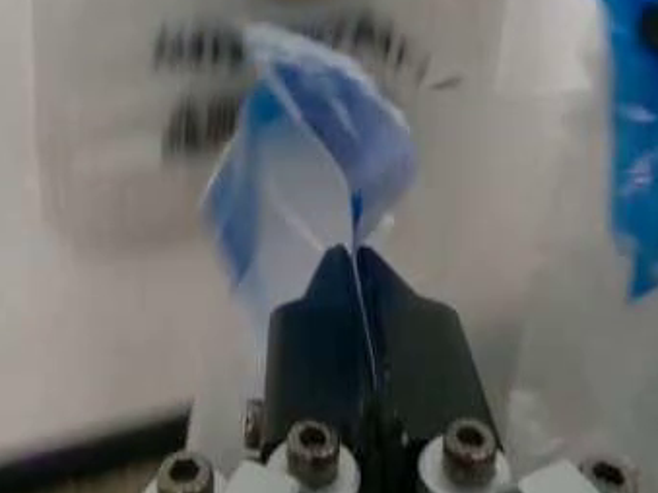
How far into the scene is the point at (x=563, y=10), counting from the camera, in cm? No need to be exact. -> 55 centimeters.
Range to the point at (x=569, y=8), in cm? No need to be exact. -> 55 centimeters.
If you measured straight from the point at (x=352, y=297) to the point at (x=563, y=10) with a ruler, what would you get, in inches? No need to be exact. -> 19 inches.
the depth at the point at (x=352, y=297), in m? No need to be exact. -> 0.13 meters.
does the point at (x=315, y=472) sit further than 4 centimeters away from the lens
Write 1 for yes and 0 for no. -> 1
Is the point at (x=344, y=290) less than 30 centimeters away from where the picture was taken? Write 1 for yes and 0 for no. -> 1
